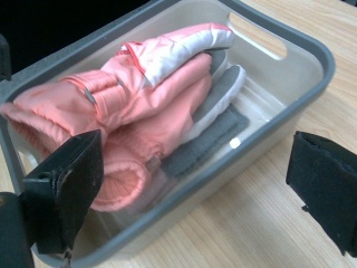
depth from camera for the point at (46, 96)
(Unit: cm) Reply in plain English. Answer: The z-distance from the camera to the point at (46, 96) is 13.7 cm.
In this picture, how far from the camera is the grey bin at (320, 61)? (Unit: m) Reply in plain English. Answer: Along the camera's viewing axis, the grey bin at (320, 61) is 0.205 m out.
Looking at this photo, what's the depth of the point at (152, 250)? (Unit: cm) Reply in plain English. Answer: In camera coordinates, the point at (152, 250) has a depth of 22.7 cm.
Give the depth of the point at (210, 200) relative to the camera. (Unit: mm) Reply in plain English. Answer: Relative to the camera, the point at (210, 200) sits at a depth of 242 mm.
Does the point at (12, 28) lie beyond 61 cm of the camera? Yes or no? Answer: yes
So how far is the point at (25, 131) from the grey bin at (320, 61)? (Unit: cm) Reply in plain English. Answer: The distance separating the point at (25, 131) and the grey bin at (320, 61) is roughly 22.7 cm.
